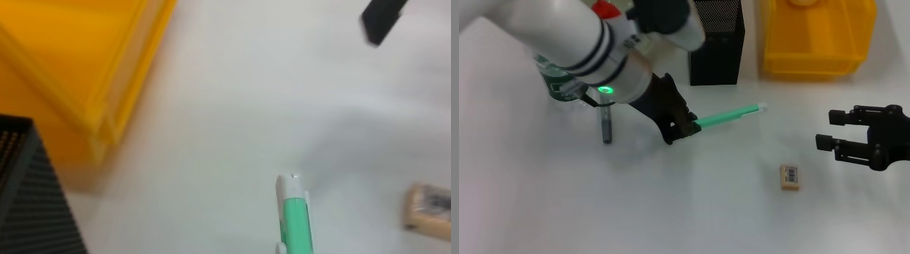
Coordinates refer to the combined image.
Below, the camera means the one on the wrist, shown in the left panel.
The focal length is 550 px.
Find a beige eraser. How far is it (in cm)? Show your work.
Location: (440, 213)
Endpoints: (435, 238), (448, 189)
Size in pixels = sqrt((448 - 435)^2 + (238 - 189)^2) = 51 px
Actual size ≈ 2.4 cm
Depth = focal length * actual size / size in pixels = 550 * 2.4 / 51 = 25.9 cm
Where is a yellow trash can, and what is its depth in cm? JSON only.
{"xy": [78, 24], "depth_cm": 34.8}
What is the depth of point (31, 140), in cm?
17.4
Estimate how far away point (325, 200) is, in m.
0.281
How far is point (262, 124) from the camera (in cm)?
30.6
